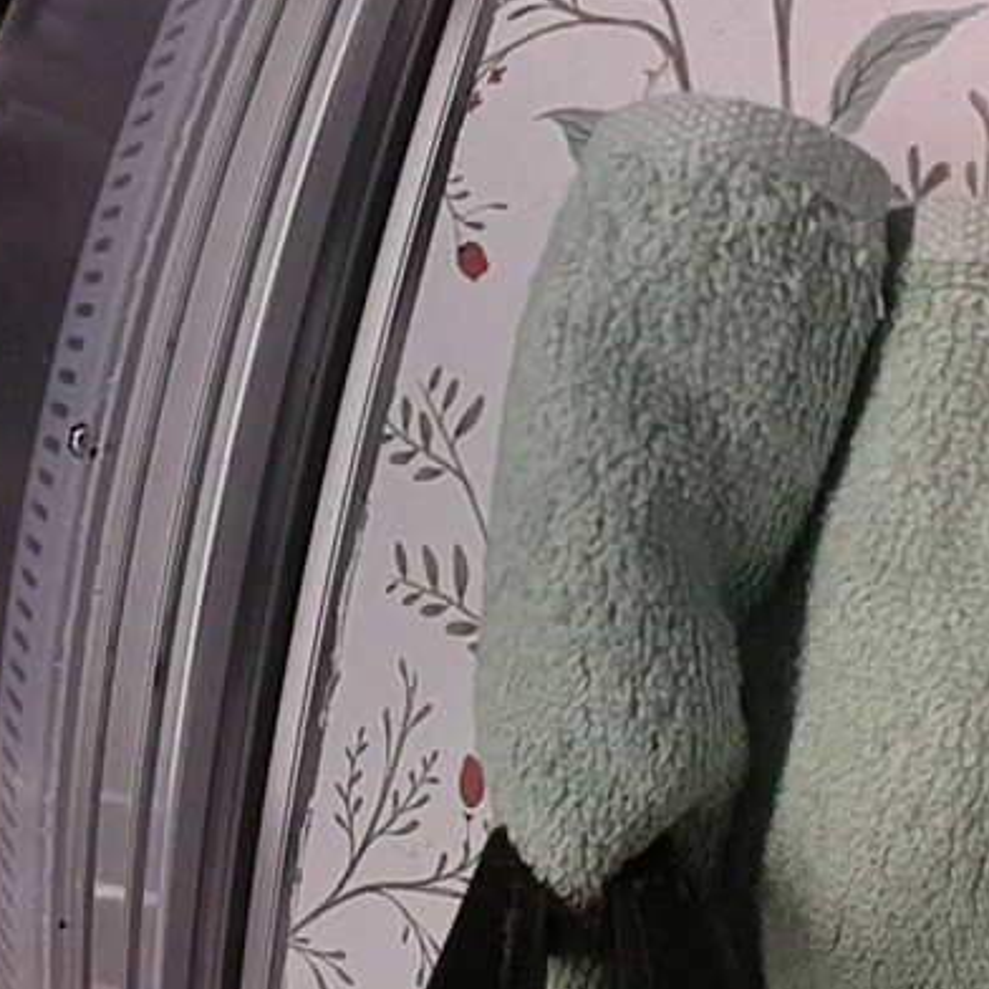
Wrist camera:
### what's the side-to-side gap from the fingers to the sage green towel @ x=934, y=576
1.3 in right or so.

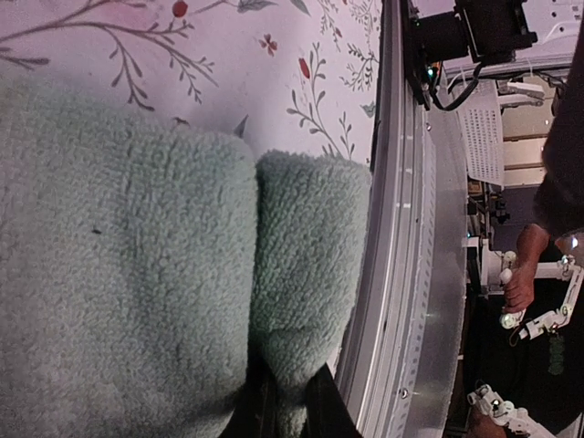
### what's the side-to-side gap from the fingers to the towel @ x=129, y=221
1.3 in left or so.

